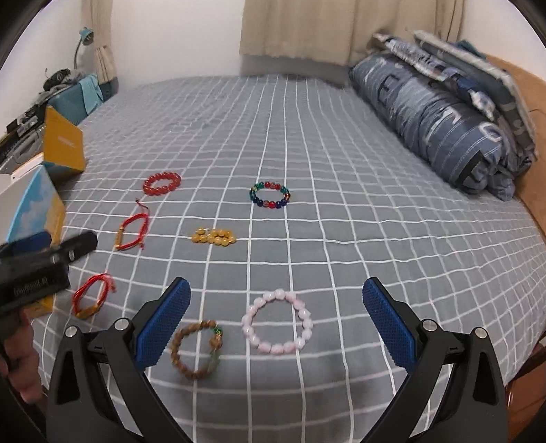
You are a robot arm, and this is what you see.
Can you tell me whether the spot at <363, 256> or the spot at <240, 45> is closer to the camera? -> The spot at <363, 256>.
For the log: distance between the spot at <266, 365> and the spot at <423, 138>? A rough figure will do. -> About 679 millimeters.
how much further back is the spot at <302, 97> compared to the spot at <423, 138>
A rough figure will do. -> About 312 millimeters.
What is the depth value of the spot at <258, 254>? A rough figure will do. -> About 260 millimeters.
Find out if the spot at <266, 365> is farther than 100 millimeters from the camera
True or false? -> True.
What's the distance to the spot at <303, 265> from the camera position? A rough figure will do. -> About 252 millimeters.
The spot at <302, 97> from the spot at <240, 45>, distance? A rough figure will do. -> About 425 millimeters.
